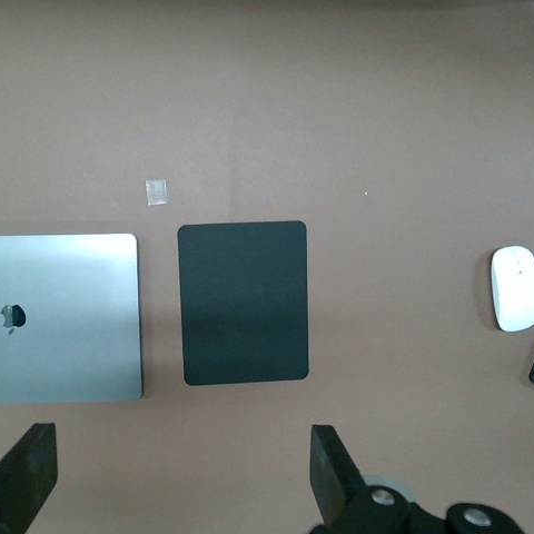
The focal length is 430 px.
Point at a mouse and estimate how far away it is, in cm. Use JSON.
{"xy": [515, 272], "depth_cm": 55.6}
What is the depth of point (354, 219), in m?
0.550
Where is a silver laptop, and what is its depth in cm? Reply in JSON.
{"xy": [1, 317], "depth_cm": 52.8}
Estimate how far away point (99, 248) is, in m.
0.526
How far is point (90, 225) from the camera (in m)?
0.533
